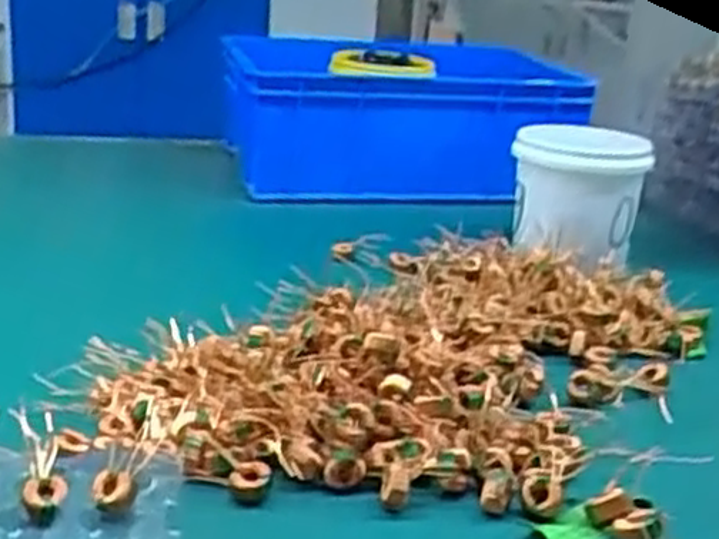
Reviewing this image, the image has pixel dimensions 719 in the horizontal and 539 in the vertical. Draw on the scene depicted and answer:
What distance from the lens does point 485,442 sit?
57.5 cm

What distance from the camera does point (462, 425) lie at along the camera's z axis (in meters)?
0.575

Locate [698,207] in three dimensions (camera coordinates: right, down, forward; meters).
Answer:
(0.375, -0.069, 1.150)

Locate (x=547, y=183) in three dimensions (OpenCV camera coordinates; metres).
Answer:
(0.169, -0.078, 0.929)

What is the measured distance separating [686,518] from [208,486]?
0.243 meters

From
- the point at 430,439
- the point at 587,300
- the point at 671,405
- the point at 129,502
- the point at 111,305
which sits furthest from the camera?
the point at 111,305

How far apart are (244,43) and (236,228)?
0.784ft

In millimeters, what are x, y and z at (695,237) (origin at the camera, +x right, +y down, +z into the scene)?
(382, -36, 1180)

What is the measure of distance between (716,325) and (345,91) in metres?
0.472

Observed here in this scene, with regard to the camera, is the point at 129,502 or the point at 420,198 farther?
the point at 420,198

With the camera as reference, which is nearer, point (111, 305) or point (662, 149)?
point (662, 149)

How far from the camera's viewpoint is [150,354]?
655 mm

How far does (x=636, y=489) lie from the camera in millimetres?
538

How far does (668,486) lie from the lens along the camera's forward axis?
1.766 feet

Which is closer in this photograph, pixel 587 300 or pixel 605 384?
pixel 605 384

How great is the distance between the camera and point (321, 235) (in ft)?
3.862

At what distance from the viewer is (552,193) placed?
3.050 feet

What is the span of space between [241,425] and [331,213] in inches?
23.76

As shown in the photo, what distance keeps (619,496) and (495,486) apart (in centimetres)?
6.2

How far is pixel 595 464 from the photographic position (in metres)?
0.549

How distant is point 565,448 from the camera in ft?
1.896

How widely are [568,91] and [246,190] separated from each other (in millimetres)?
371

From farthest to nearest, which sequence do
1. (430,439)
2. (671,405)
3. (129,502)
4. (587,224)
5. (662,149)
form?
(662,149) → (587,224) → (671,405) → (430,439) → (129,502)
